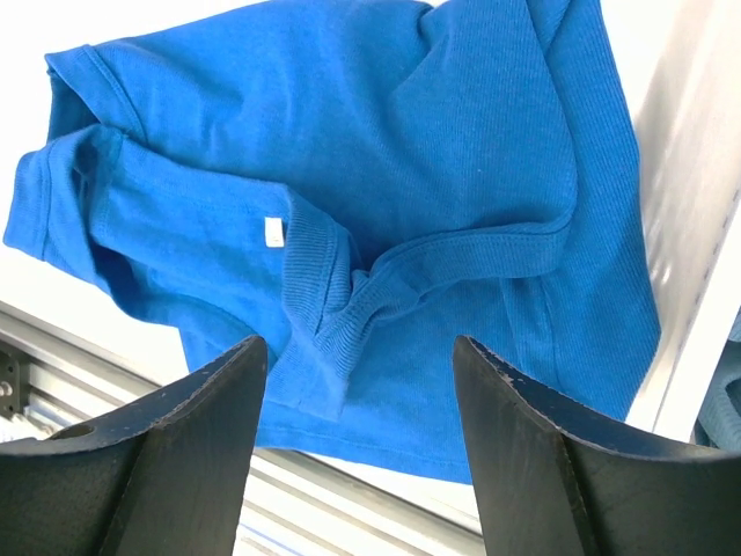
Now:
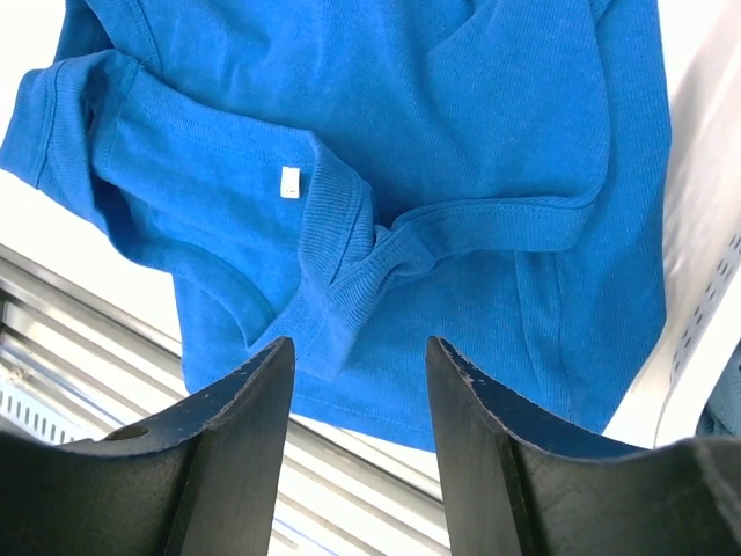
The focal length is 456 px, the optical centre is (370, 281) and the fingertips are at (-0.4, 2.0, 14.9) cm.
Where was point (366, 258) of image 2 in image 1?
[344, 308]
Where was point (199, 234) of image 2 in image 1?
[197, 288]
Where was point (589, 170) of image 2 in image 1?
[560, 194]
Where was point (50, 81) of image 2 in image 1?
[43, 162]
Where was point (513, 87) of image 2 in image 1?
[473, 121]
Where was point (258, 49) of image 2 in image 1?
[232, 106]
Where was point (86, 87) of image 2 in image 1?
[76, 162]
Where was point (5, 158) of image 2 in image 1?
[10, 236]
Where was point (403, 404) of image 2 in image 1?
[411, 435]
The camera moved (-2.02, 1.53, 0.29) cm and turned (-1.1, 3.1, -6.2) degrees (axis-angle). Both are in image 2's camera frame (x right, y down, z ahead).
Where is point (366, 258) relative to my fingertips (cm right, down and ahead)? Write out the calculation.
Same point in image 1: (344, 308)
Lens distortion: small
With the camera's turn undone = (344, 308) rotated by (1.1, -3.1, 6.2) degrees = (317, 295)
Disparity in x = 317 - 366 = -49 px
Pixels from centre = 317 - 370 = -53 px
Depth = (focal length * move right - pixels from centre * move ahead) / disparity = (456 * (-2.02) - (-53) * 0.29) / (-49) = (-921.12 - (-15.37)) / (-49) = -905.75 / (-49) = 18.5 cm
Right of the camera = (x - centre x) * depth / focal length = (366 - 370) * 18.5 / 456 = -0.2 cm
Down from the camera = (y - centre y) * depth / focal length = (258 - 281) * 18.5 / 456 = -0.9 cm
Offset = (right, down, depth) - fingertips = (-0.2, -0.9, 18.5) - (-0.4, 2.0, 14.9) = (0.2, -2.9, 3.6) cm
Would closing now pinch that exact spot? no
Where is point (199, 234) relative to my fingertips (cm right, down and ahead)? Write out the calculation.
Same point in image 1: (197, 288)
Lens distortion: small
With the camera's turn undone = (197, 288) rotated by (1.1, -3.1, 6.2) degrees = (169, 259)
Disparity in x = 169 - 199 = -30 px
Pixels from centre = 169 - 370 = -201 px
Depth = (focal length * move right - pixels from centre * move ahead) / disparity = (456 * (-2.02) - (-201) * 0.29) / (-30) = (-921.12 - (-58.29)) / (-30) = -862.83 / (-30) = 28.8 cm
Right of the camera = (x - centre x) * depth / focal length = (199 - 370) * 28.8 / 456 = -10.8 cm
Down from the camera = (y - centre y) * depth / focal length = (234 - 281) * 28.8 / 456 = -3.0 cm
Offset = (right, down, depth) - fingertips = (-10.8, -3.0, 28.8) - (-0.4, 2.0, 14.9) = (-10.4, -5.0, 13.9) cm
Would closing now pinch that exact spot? no
